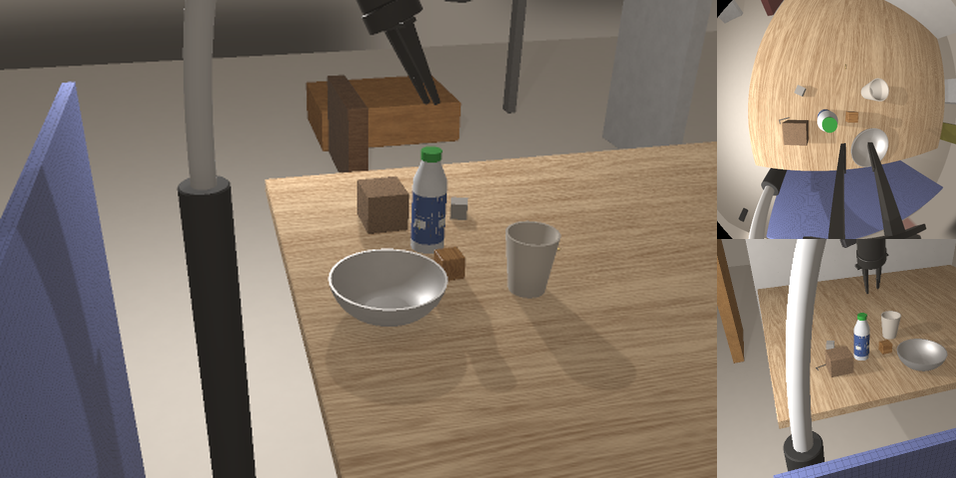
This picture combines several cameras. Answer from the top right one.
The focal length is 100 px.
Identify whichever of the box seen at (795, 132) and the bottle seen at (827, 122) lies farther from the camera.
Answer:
Farther: the box
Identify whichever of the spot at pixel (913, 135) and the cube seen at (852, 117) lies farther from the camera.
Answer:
Farther: the spot at pixel (913, 135)
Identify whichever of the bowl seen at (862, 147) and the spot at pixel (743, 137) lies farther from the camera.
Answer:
Farther: the spot at pixel (743, 137)
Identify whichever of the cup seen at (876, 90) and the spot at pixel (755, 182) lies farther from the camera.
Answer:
Farther: the spot at pixel (755, 182)
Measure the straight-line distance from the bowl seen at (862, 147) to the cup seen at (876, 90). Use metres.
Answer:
Somewhere around 0.223 m.
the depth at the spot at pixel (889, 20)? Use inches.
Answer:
Around 13.0 in.
